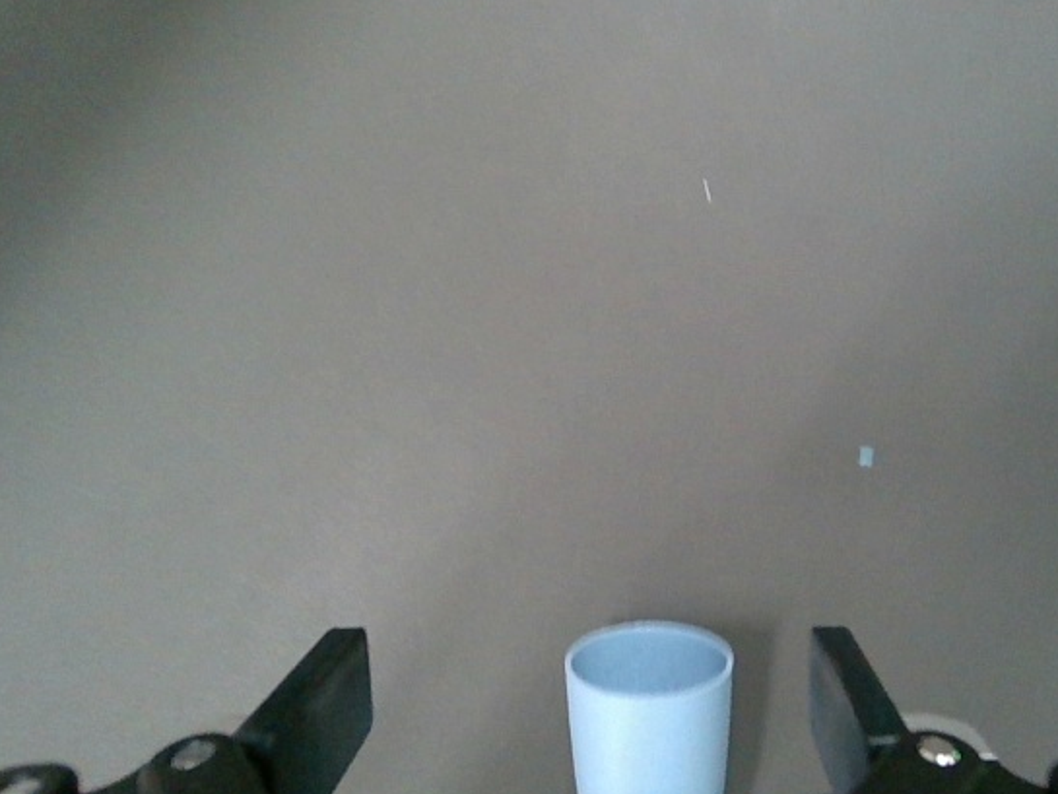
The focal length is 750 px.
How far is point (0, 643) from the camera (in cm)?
41.5
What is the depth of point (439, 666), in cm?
39.7
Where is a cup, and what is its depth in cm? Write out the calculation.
Location: (639, 756)
Opposite edges: (571, 736), (727, 736)
Size in pixels = 727 - 571 = 156 px
Real size ≈ 7.2 cm
Distance = focal length · real size / size in pixels = 750 · 7.2 / 156 = 34.6 cm
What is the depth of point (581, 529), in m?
0.394
